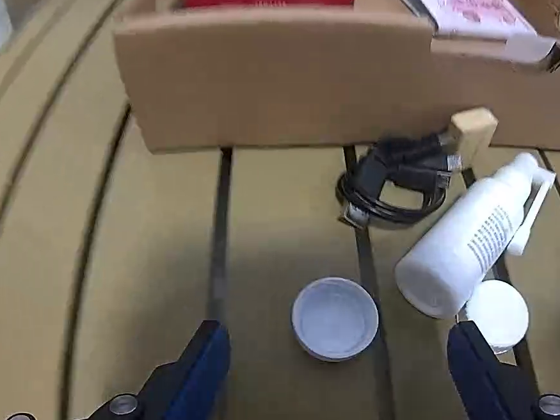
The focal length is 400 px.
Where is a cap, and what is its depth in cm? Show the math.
Position in the image: (335, 318)
Edge pixels: (318, 278), (351, 359)
Apparent size = √((351 - 318)² + (359 - 278)²) = 87 px
True size ≈ 3.1 cm
Depth = focal length · true size / apparent size = 400 · 3.1 / 87 = 14.3 cm
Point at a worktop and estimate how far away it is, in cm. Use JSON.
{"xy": [20, 214], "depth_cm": 14.5}
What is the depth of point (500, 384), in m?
0.081
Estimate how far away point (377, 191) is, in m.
0.167
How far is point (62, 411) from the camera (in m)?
0.107
